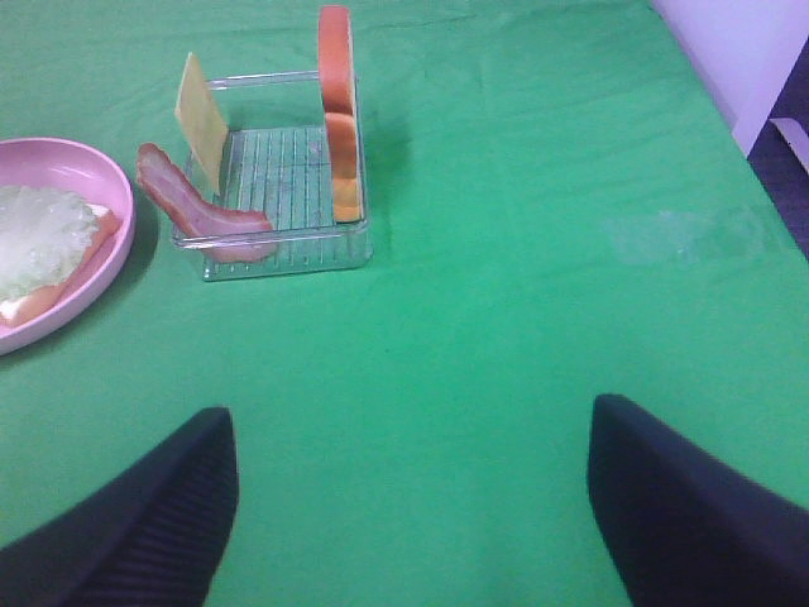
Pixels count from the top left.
How much more must the gripper move forward for its fingers to be level with the bacon strip seen at x=161, y=180? No need to be exact. Write numbers in words.
Answer:
Thirty-one centimetres.
Relative to the gripper, how far over to the left or right is the slice seen at x=18, y=310? No need to be exact. Write numbers in words.
Answer:
Left twenty-five centimetres.
Along the approach direction, how far must the gripper still advance to reach the slice seen at x=18, y=310? No need to be exact. Write numbers in words.
Answer:
Twenty-nine centimetres.
